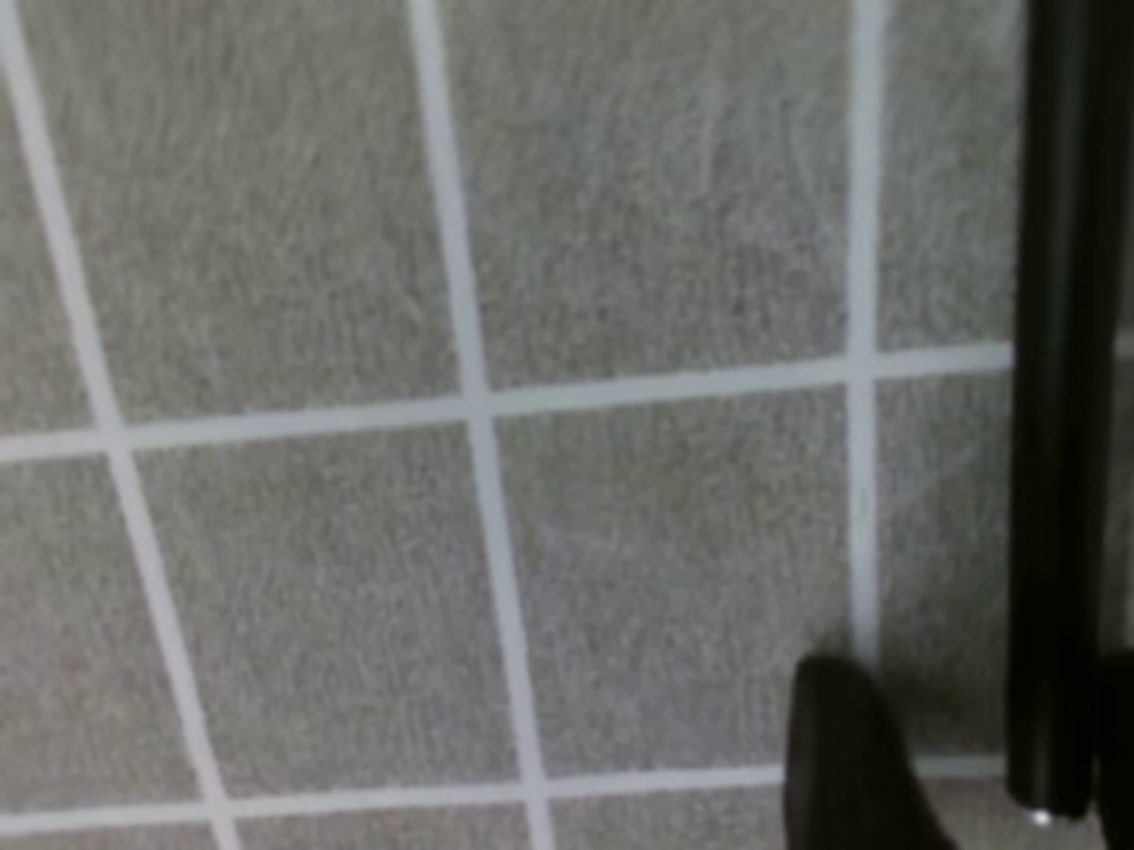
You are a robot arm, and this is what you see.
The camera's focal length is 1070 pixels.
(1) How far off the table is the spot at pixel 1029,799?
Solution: 16 millimeters
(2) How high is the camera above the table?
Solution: 107 millimeters
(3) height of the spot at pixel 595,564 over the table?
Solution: 0 millimeters
